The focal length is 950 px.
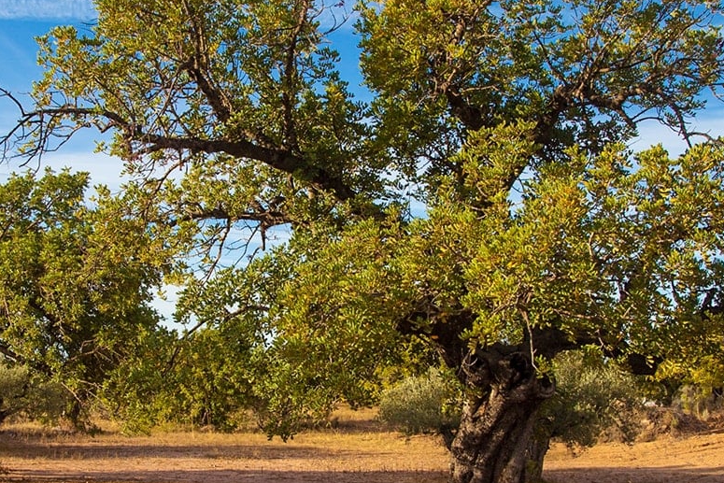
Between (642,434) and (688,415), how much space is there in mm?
3879

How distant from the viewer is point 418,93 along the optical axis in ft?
42.0

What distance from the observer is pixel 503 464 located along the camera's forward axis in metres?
13.6

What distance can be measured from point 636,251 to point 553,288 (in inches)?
38.0

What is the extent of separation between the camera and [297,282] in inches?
406

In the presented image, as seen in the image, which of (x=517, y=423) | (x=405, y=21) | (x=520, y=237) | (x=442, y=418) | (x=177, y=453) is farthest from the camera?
(x=177, y=453)

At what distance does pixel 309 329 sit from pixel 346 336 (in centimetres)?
40

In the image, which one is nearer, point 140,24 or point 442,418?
point 140,24

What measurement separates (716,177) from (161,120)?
6586 mm

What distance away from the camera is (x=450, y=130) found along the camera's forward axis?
13161 millimetres

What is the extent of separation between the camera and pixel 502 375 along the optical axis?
1288 cm

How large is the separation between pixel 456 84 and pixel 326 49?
173 centimetres

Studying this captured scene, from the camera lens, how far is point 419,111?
12560mm

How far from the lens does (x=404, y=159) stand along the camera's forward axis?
1306 cm

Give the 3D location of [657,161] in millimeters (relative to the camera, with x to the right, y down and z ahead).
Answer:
(2644, -727, 8972)

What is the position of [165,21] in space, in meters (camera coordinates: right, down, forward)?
(-2.39, -2.68, 11.36)

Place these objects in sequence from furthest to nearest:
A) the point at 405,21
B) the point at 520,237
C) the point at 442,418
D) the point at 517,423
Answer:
the point at 442,418, the point at 517,423, the point at 405,21, the point at 520,237

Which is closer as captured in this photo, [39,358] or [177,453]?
[39,358]

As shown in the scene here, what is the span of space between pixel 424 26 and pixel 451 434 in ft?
65.3

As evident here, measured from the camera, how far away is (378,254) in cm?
1012

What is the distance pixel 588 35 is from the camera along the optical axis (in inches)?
488

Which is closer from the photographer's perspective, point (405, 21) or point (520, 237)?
point (520, 237)

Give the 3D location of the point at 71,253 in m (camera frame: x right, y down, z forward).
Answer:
(-3.99, 0.16, 12.68)
